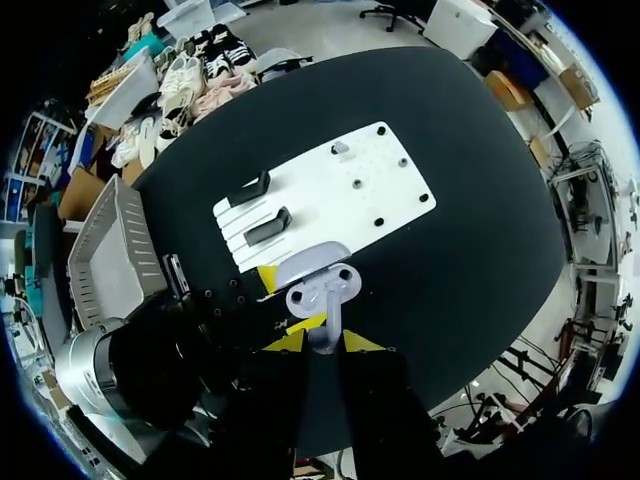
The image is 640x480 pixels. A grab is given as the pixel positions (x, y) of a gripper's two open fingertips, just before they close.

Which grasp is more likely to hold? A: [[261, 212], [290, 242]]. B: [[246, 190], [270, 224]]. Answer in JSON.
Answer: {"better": "A", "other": "finger_hits_object"}

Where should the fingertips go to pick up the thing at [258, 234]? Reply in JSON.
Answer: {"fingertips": [[264, 216], [278, 243]]}

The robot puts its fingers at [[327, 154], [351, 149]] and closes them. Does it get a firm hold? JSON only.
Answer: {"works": true}

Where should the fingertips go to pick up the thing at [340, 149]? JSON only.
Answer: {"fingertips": [[327, 148], [354, 158]]}

